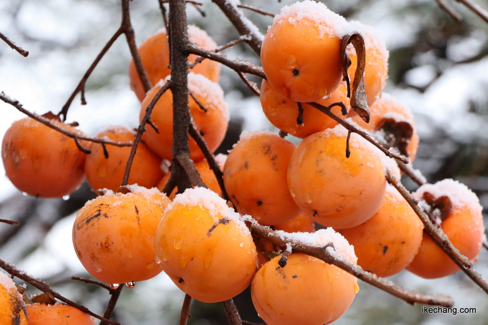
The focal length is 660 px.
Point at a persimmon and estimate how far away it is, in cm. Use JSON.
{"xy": [205, 246], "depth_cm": 40.1}
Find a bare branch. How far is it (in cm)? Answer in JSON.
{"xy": [351, 268], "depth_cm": 36.4}
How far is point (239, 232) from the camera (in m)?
0.412
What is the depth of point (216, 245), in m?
0.401
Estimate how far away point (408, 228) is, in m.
0.526
